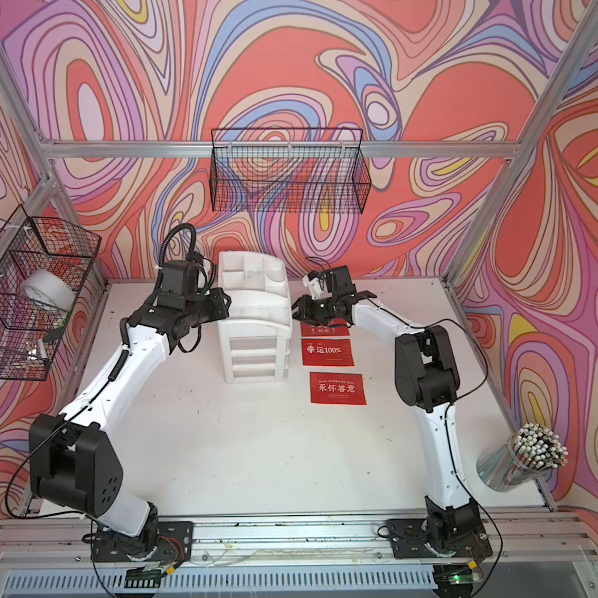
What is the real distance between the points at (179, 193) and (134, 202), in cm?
13.3
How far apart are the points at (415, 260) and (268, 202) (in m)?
0.544
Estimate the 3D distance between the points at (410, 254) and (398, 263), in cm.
4.8
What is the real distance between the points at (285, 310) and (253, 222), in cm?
35.9
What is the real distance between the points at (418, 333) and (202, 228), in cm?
71.9
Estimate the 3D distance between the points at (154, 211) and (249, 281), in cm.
37.6
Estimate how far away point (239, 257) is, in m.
0.932
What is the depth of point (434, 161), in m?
0.967
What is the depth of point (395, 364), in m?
0.654
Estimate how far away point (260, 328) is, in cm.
80.5
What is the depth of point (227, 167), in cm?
97.8
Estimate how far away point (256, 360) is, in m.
0.908
